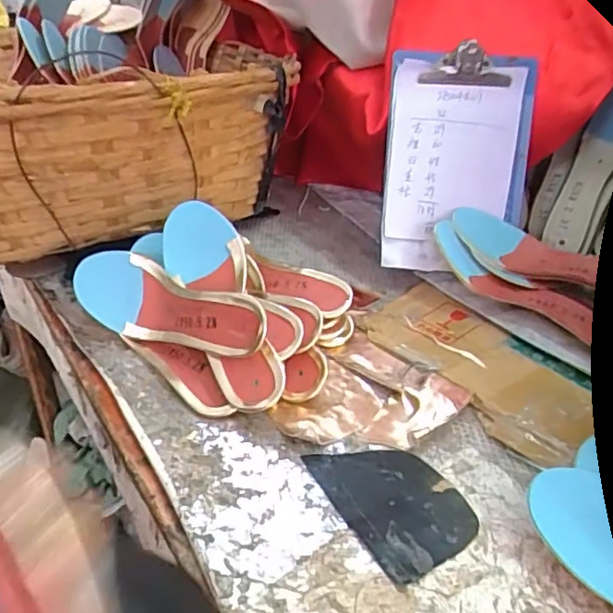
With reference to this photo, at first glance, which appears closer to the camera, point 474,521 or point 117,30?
point 474,521

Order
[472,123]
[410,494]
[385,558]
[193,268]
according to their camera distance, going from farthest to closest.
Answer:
[472,123] > [193,268] > [410,494] > [385,558]

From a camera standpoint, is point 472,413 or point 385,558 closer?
point 385,558

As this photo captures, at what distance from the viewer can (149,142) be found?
532mm

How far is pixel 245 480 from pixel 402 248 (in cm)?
30.4

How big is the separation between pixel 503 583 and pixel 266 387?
20.9 centimetres

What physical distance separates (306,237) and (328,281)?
0.187m

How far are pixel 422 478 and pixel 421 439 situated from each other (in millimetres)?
32

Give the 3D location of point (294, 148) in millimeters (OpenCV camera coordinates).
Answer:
(-17, -229, 852)

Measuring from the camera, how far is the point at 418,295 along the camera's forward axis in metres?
0.596

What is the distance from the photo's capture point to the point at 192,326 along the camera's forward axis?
0.486 m

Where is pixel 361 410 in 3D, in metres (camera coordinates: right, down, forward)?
(0.043, 0.082, 0.465)

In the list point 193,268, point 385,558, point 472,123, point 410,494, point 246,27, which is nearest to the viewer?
point 385,558

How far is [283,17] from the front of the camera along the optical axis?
0.719m

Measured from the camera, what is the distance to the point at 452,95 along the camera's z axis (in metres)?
0.574

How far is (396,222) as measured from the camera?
605 millimetres

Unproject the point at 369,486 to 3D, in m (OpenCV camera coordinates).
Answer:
(0.043, 0.124, 0.404)

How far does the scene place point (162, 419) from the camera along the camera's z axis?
1.491 feet

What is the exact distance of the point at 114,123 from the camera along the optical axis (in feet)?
1.649

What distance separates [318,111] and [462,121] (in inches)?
10.11

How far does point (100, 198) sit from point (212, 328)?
0.186 metres

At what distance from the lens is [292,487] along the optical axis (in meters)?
0.402

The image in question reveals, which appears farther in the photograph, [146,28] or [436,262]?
[146,28]
